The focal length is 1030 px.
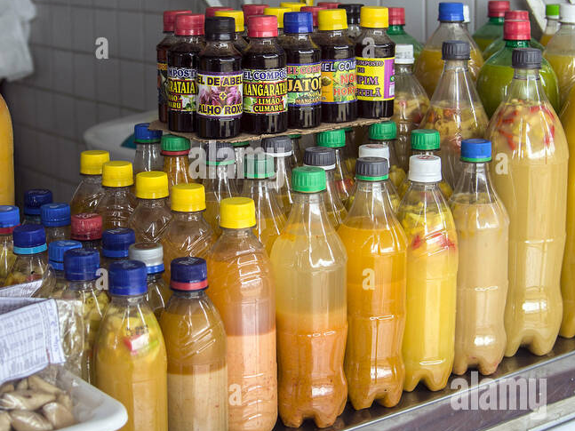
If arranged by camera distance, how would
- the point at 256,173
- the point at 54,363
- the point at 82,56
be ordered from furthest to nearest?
the point at 82,56 → the point at 256,173 → the point at 54,363

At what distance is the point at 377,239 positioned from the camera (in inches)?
54.2

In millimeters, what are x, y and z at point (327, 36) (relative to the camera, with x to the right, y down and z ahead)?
(59, -265, 1525)

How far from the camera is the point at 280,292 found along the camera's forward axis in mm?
1343

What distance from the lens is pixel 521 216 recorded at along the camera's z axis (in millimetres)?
1566

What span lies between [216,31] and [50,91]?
2.35 meters

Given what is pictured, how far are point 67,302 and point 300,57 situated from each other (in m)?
0.48

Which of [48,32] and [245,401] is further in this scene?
[48,32]

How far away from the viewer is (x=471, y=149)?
4.82ft

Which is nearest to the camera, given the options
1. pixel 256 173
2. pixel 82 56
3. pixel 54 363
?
pixel 54 363

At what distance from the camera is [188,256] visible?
1325mm

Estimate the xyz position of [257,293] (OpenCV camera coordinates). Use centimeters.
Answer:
(-4, 10, 126)

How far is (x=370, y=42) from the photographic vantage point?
1.51m

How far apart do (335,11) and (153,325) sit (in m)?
0.59

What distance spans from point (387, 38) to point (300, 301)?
458 mm

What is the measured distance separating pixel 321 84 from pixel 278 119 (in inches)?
4.1

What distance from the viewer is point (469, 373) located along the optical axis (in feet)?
5.13

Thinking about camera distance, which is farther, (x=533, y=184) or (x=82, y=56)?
(x=82, y=56)

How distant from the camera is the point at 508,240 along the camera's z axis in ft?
5.17

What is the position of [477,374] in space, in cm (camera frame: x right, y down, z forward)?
(28, 24, 155)

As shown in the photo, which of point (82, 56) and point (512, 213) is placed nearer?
point (512, 213)

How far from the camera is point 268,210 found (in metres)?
1.39

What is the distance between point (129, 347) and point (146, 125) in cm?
46
